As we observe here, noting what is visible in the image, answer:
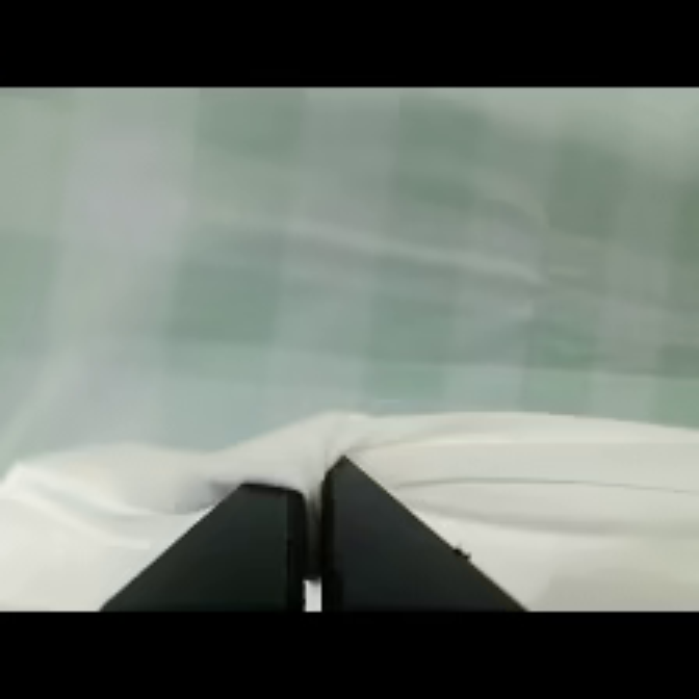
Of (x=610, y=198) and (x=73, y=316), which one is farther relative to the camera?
(x=610, y=198)

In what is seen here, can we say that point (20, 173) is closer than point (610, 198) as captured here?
Yes

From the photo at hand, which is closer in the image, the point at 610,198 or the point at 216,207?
the point at 216,207

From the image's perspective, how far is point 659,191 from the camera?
35.0cm

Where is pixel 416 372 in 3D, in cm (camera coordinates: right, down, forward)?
(3.7, 0.5, 30.8)

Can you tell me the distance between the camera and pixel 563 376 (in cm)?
33.6

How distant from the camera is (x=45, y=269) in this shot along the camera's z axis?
251mm

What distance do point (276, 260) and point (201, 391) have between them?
5.6 centimetres

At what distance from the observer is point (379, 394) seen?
11.87 inches

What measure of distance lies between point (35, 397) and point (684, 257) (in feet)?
0.973

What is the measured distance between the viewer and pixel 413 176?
0.301 metres

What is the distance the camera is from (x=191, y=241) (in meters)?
0.269

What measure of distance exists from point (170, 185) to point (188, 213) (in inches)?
0.46

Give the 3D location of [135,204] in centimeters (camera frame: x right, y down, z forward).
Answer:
(-6.6, -5.5, 26.1)

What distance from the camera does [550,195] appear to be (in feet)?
1.074

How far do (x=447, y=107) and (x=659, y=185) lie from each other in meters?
0.117

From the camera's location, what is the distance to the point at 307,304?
0.943 feet

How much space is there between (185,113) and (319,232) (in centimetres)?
6.5

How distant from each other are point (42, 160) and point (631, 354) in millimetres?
266

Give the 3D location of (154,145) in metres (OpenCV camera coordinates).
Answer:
(-0.060, -0.076, 0.263)

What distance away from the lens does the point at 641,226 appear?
0.347 m
